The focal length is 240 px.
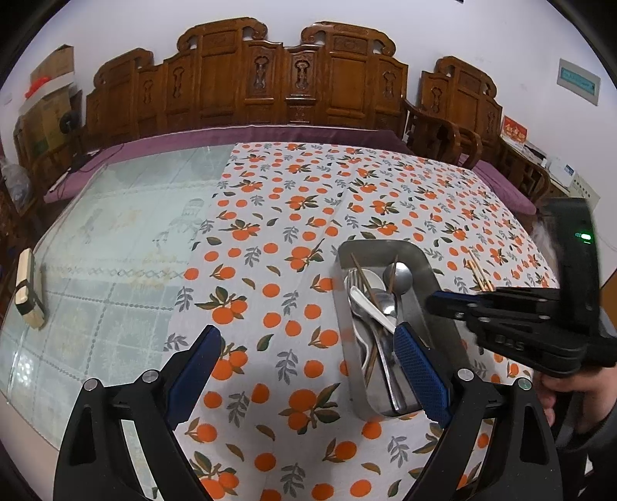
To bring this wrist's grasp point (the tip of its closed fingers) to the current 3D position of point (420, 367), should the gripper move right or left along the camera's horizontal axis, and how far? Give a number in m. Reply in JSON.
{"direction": "right", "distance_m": 0.048}

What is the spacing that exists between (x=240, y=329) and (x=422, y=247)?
0.317 metres

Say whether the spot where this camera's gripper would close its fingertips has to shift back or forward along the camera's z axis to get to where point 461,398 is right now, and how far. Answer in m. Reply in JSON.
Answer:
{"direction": "back", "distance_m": 0.071}

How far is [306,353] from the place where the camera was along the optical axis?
0.815ft

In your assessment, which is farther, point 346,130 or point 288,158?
point 346,130

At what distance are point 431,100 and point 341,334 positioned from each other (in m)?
1.499

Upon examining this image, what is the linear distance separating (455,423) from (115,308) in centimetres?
38.7

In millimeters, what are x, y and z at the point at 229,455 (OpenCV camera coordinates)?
(-77, 188, 164)

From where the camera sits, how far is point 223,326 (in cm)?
26.1

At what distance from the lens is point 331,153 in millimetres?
604

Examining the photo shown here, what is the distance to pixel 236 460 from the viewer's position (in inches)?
6.36

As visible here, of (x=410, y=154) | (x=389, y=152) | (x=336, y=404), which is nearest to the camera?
(x=336, y=404)

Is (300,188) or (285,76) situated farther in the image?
(285,76)

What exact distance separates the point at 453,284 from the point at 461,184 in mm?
449

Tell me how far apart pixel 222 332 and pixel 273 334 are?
0.061 meters

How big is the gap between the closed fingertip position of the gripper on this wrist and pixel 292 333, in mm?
142

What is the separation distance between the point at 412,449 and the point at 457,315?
6.13 inches

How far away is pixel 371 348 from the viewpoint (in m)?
0.253

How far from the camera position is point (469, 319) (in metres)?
0.143

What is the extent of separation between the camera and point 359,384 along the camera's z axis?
19.6 cm

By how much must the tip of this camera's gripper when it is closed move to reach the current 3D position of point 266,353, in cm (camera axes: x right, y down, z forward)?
(-4.6, 6.6, 11.4)

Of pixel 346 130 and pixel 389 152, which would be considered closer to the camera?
pixel 389 152

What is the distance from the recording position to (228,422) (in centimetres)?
18.9

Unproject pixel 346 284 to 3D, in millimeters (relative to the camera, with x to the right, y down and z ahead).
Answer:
(46, 26, 282)

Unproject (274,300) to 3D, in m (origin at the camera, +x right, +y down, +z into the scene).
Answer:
(-0.042, 0.048, 0.291)

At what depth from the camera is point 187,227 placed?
37.1 cm

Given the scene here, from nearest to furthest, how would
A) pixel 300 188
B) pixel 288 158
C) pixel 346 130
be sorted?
pixel 300 188
pixel 288 158
pixel 346 130
